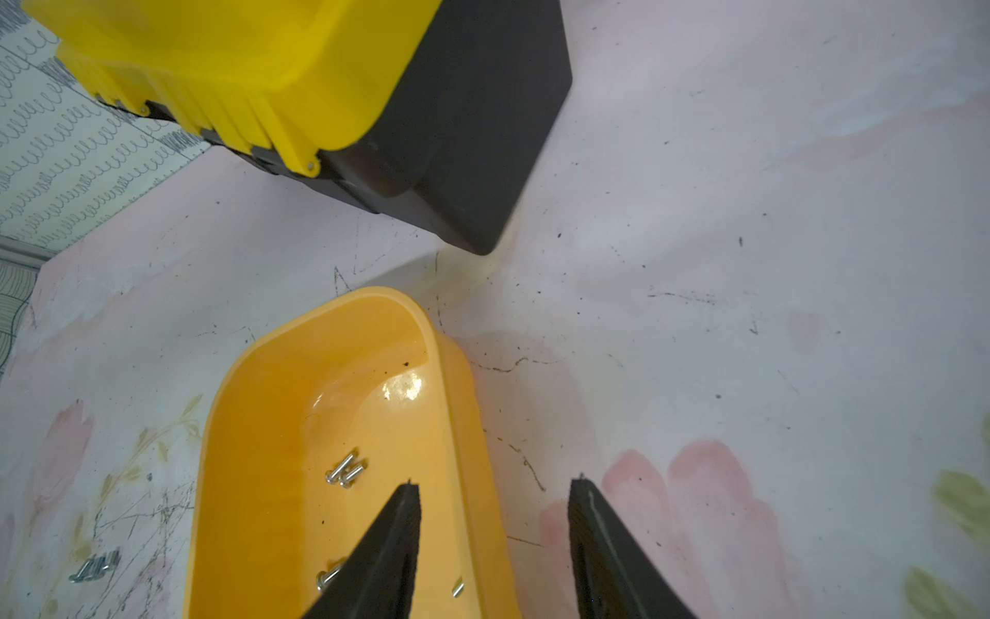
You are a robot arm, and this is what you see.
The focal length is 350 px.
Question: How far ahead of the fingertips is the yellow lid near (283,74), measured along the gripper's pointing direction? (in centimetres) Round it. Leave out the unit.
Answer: 6

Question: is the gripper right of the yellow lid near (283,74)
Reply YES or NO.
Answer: YES

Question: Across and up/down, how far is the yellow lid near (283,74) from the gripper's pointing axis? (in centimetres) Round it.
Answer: 6 left, 10 up

